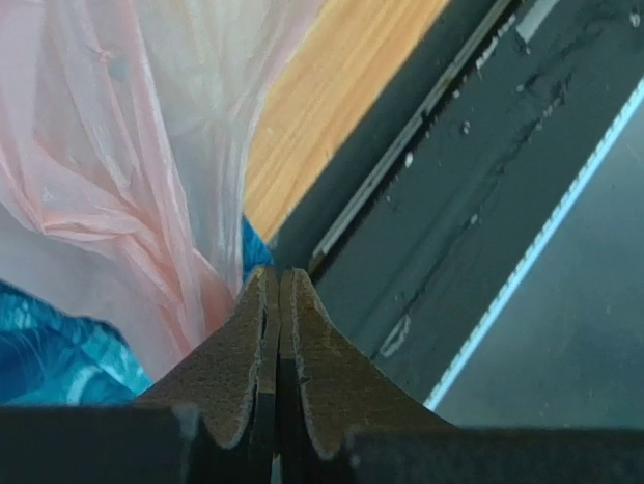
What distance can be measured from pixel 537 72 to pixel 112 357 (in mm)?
301

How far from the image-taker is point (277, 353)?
9.8cm

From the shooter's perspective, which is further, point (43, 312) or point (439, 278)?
point (439, 278)

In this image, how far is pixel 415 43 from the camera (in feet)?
1.204

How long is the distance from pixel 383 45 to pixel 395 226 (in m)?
0.102

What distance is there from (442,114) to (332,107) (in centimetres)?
7.4

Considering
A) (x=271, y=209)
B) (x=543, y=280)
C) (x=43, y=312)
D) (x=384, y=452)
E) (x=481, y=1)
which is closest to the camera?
(x=384, y=452)

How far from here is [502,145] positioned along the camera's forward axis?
1.359 feet

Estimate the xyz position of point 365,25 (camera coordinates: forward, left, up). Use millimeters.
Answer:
(348, -22, 113)

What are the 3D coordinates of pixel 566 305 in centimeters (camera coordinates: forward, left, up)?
(48.0, -16.9, -4.4)

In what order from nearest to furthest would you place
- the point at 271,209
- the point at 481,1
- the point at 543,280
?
the point at 271,209 < the point at 481,1 < the point at 543,280

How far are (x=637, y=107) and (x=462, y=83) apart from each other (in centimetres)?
15.5

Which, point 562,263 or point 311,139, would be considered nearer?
point 311,139

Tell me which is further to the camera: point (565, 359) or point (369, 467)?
point (565, 359)

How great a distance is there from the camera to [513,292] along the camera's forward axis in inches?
17.63

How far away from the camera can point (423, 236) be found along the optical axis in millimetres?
399

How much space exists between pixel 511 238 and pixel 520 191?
30 mm

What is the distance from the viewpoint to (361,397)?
8.2 cm

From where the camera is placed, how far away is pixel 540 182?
43.5cm

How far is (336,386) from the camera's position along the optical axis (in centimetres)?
8.5

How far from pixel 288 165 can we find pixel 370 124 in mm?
56

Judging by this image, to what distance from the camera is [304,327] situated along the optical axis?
0.350 feet

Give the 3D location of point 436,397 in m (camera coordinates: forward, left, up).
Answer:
(0.431, -0.070, -0.096)
